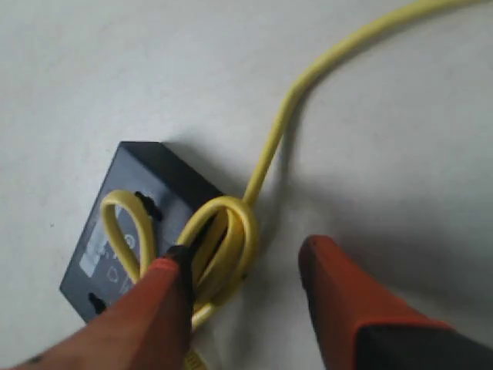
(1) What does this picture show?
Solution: A yellow cord is looped around and beside a small black box on a pale surface, with the dark and reddish fingers of a gripper in the foreground.
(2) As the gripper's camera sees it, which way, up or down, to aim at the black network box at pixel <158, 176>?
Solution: Up
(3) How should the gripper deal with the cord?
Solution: Grip it gently and lift it slowly so the loops don't pull tight or drag the box along.
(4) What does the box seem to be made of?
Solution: Probably plastic.
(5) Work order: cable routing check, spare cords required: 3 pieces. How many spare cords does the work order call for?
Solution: The work order calls for 3 spare cords.
